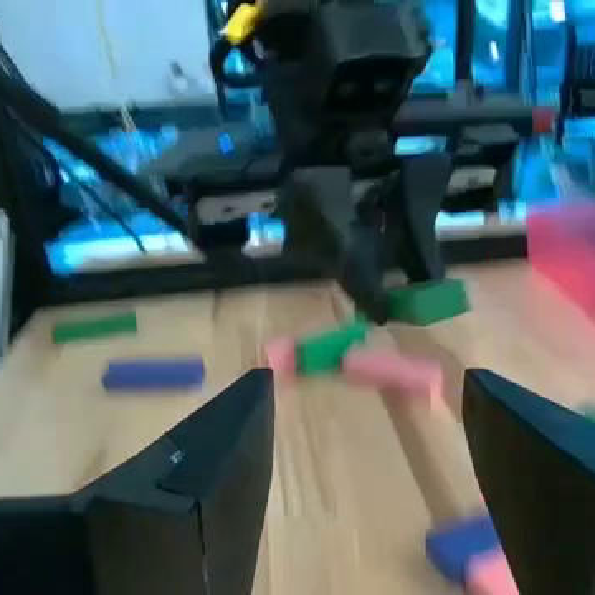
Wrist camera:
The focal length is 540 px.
Prompt: Suppose a hand passes sideways just in front of the lens, blocking the pink block at column 380, row 369 later than the blue-purple block at column 176, row 372. From which side, right or left, did it enter?
A: right B: left
Response: B: left

Prompt: A point one quarter of the way from the pink block at column 380, row 369 toward the blue-purple block at column 176, row 372 lies on which side of the pink block at column 380, row 369, left or right?
A: right B: left
Response: B: left

Prompt: Would a rule saying the gripper must be to the left of the blue block at column 461, row 539, in the camera's view, be satisfied?
A: yes B: no
Response: A: yes

Prompt: From the camera's perspective, if the gripper moves sideways to knock the blue block at column 461, row 539 aside, is the gripper side farthest from the blue block at column 461, row 539 its left or right?
A: left B: right
Response: A: left

